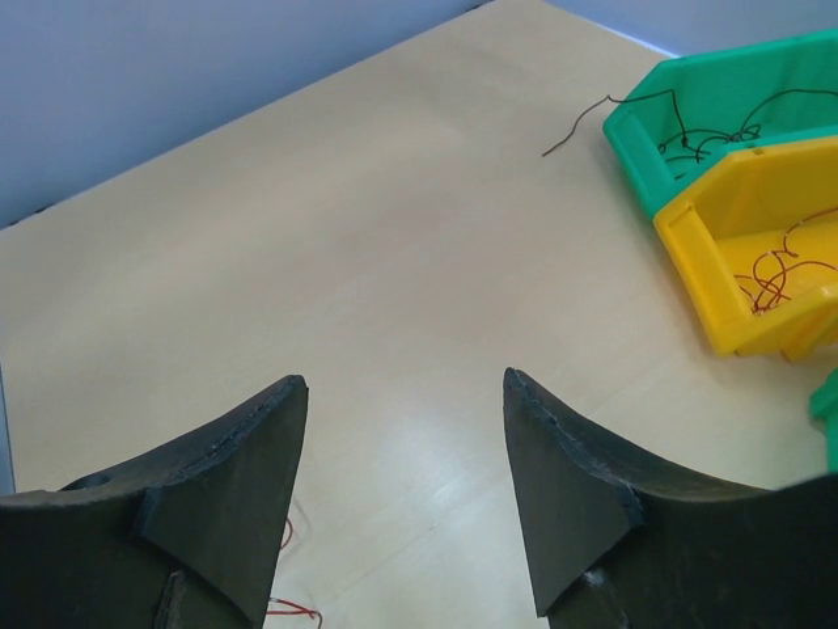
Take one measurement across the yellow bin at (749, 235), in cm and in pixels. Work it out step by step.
Actual span ≈ 13.1 cm
Opposite edges: (746, 150), (746, 354)
Span in pixels = 354 - 150 = 204 px
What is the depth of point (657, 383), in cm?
33.5
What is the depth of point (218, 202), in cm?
51.0
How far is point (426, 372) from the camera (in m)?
0.36
